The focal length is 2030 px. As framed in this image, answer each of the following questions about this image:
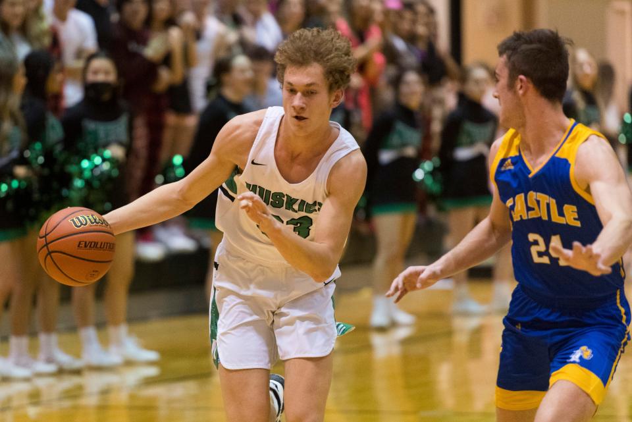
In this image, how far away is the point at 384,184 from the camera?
17.8 metres

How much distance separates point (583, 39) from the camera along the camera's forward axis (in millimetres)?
26781

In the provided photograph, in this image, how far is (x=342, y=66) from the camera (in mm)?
7398

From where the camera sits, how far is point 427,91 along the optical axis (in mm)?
21797

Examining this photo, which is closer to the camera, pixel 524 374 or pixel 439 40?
pixel 524 374

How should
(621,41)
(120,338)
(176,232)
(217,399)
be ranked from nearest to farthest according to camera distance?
1. (217,399)
2. (120,338)
3. (176,232)
4. (621,41)

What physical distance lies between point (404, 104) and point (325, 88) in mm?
10820

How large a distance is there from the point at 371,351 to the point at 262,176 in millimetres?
8286

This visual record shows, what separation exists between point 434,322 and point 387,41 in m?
4.05

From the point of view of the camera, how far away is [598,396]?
6863 mm

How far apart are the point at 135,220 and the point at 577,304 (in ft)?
5.80

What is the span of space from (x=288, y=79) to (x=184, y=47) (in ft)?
34.6

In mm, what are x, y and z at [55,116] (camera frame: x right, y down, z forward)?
(-1998, -723, 15578)

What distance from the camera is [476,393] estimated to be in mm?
12633

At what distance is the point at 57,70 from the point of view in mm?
15211

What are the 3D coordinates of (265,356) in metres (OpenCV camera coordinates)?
(-0.19, 0.55, 7.70)

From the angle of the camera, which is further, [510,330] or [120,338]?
[120,338]

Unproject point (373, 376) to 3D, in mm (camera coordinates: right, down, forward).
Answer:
(391, 1121, 13766)

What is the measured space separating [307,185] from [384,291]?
1059cm

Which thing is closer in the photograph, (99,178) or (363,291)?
(99,178)

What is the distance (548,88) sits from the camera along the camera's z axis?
23.9ft

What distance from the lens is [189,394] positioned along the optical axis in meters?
12.6

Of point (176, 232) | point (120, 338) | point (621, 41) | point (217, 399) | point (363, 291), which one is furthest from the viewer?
point (621, 41)
